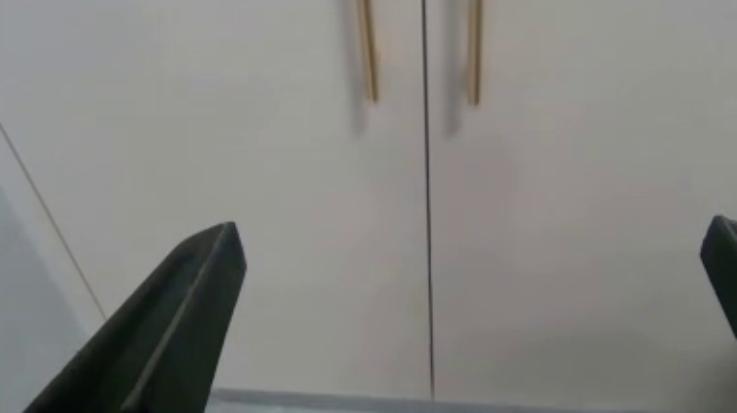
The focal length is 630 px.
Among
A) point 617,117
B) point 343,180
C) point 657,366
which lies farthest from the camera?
point 657,366

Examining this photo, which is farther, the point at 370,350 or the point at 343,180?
the point at 370,350

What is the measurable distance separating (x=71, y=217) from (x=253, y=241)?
0.191 metres

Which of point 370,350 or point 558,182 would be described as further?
point 370,350

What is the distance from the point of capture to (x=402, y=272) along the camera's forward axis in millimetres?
662

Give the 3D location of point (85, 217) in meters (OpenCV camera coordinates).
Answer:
(-0.292, 0.013, 0.673)

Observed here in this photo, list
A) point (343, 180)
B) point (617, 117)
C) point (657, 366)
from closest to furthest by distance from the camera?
point (617, 117) < point (343, 180) < point (657, 366)

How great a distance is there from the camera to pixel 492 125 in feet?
1.777

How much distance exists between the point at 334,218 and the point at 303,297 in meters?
0.124

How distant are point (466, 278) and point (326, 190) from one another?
17.8 centimetres

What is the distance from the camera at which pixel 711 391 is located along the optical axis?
2.355ft

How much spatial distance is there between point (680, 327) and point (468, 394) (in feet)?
0.911

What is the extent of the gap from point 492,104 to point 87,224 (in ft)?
1.449

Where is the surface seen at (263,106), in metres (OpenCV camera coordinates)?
(-0.090, -0.086, 0.564)

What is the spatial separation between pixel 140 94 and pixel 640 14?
0.423m

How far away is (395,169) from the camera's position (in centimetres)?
58.4

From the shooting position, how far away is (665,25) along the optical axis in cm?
46.7

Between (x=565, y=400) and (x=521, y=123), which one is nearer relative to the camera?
(x=521, y=123)

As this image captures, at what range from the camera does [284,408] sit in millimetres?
924

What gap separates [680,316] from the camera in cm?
64.6

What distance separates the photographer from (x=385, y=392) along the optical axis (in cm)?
79.7

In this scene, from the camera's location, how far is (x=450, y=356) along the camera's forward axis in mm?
740

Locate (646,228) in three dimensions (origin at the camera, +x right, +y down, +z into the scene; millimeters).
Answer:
(273, 21, 583)
